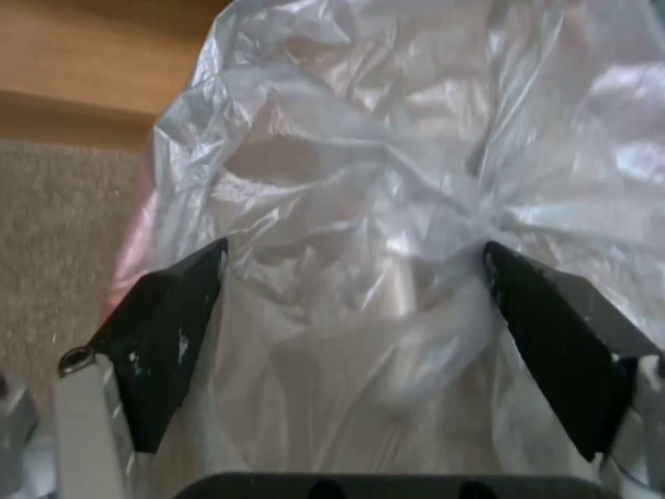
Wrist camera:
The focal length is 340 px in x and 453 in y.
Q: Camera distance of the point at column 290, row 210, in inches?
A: 5.3
